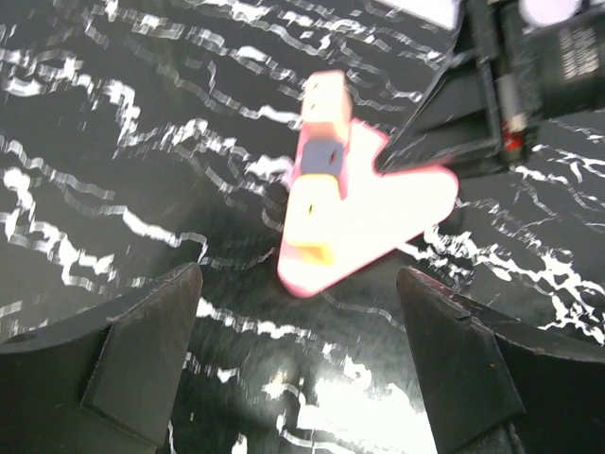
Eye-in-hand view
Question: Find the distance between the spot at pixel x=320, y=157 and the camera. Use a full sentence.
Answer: The depth of the spot at pixel x=320, y=157 is 9.2 inches.

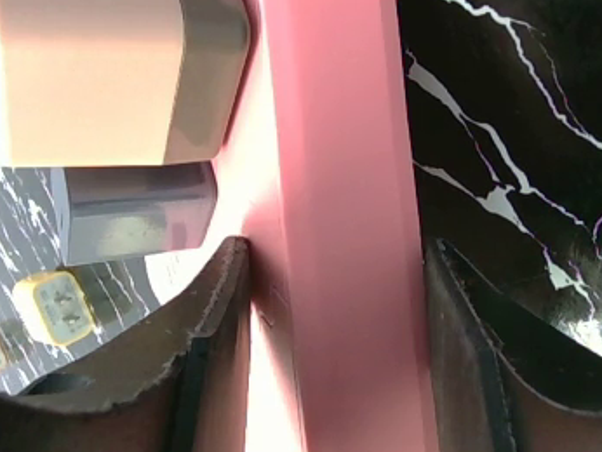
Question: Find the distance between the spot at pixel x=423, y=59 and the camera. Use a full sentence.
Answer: The depth of the spot at pixel x=423, y=59 is 6.0 inches.

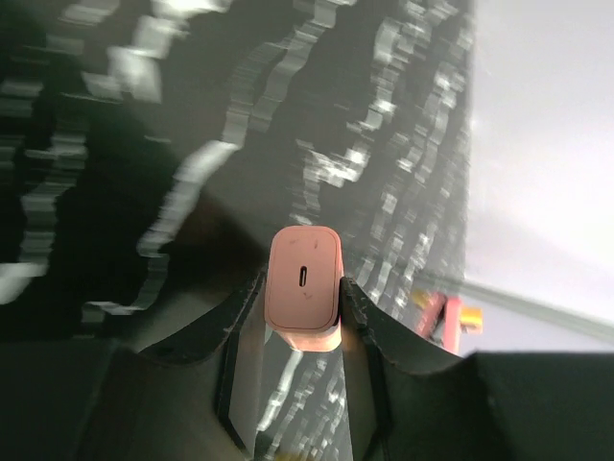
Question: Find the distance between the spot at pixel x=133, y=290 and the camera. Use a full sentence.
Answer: The depth of the spot at pixel x=133, y=290 is 4.6 inches.

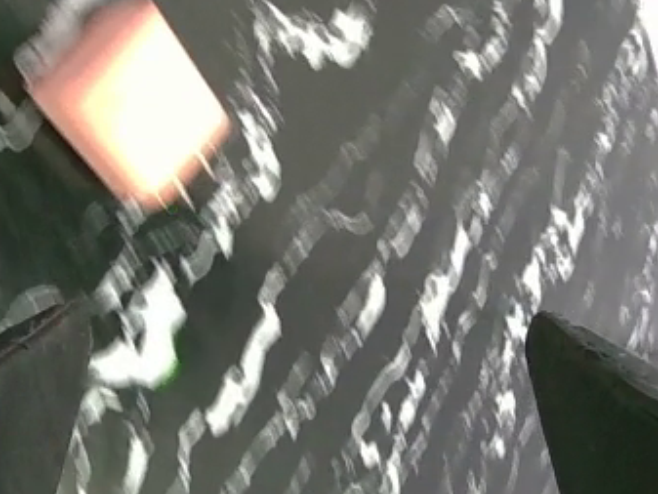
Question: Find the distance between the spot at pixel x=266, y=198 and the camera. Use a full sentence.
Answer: The depth of the spot at pixel x=266, y=198 is 11.8 inches.

